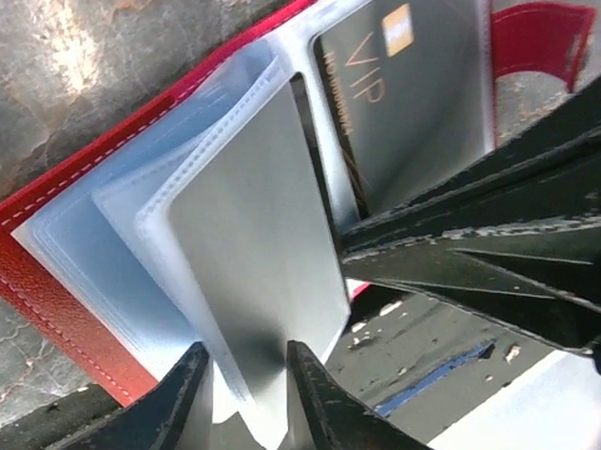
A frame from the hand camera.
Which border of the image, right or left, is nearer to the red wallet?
right
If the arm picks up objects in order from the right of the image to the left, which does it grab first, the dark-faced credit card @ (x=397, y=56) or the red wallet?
the red wallet
